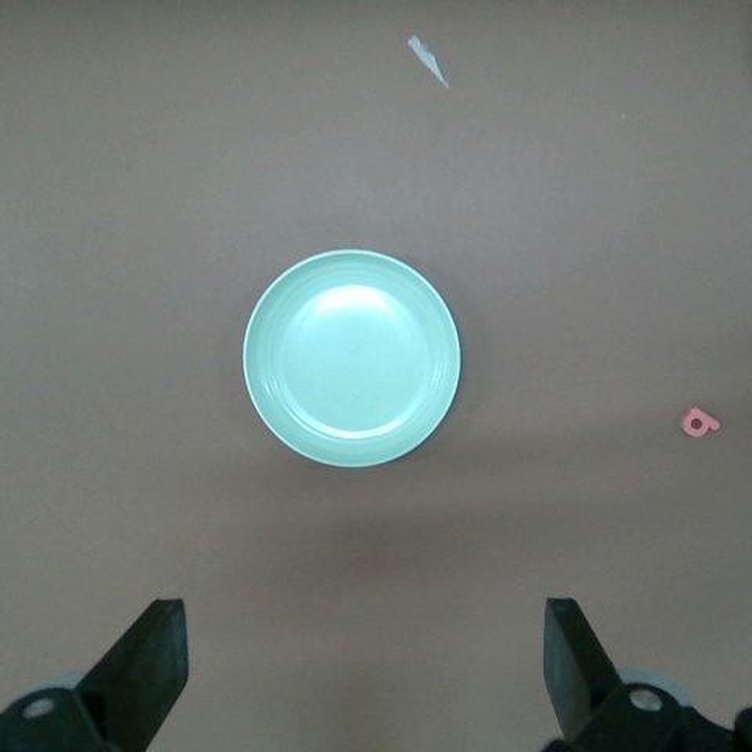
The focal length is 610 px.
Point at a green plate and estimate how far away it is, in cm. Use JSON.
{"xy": [350, 337], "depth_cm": 56.6}
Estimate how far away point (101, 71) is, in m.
0.547
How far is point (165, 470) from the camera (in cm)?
58.8
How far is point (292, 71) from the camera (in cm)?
54.6
